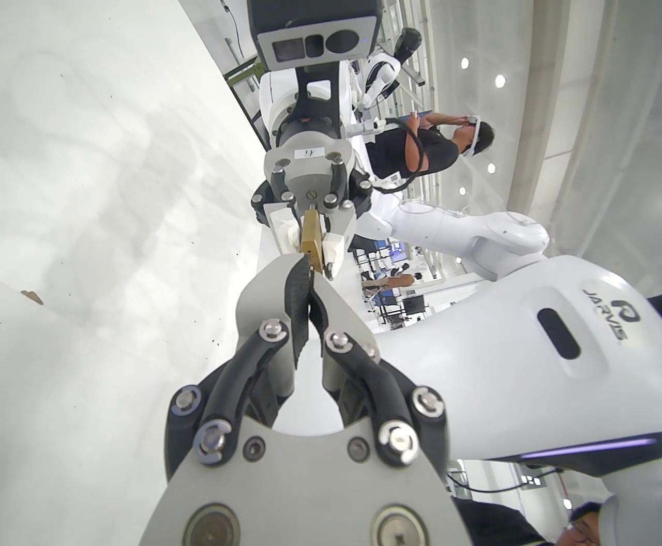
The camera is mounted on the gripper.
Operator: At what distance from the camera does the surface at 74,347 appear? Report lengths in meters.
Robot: Somewhere near 0.164 meters.
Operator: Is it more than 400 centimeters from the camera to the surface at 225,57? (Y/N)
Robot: N.
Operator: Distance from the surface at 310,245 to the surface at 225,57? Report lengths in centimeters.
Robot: Roughly 301.7 centimeters.
